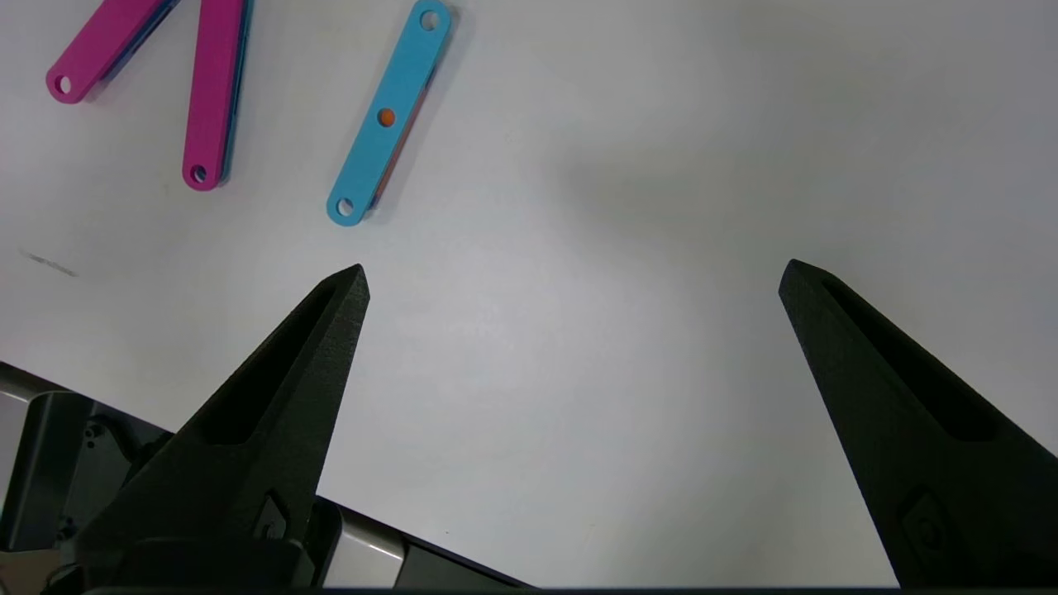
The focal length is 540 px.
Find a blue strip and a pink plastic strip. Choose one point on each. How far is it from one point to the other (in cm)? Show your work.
Blue strip: at (417, 52), depth ≈ 26.0 cm
Pink plastic strip: at (215, 81), depth ≈ 27.5 cm
Offset in the image plane ≈ 10.7 cm
Depth offset = 27.5 − 26.0 = 1.5 cm
Total distance = √(offset in the image plane² + depth offset²) = √(10.7² + 1.5²) = 10.8 cm
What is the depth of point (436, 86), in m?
0.28
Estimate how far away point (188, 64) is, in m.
0.29
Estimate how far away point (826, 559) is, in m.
0.30
